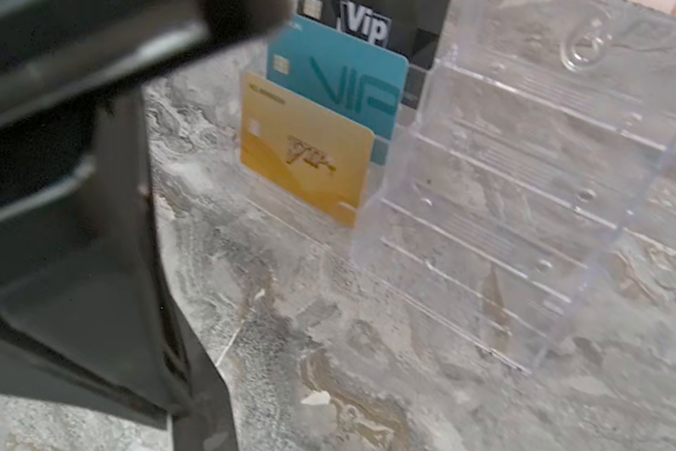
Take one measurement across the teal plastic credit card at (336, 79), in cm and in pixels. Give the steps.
Physical size ~ 3.7 cm
Opposite edges: (322, 106), (358, 38)
Apparent size = sqrt((358 - 322)**2 + (106 - 38)**2) = 77 px
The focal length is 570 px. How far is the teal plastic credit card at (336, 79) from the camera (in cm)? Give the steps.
Depth = focal length * physical size / apparent size = 570 * 3.7 / 77 = 27.4 cm
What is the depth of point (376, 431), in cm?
24.5
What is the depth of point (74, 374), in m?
0.10
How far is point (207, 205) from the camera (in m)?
0.33
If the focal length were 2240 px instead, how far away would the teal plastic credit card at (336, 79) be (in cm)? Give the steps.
Depth = focal length * physical size / apparent size = 2240 * 3.7 / 77 = 107.6 cm
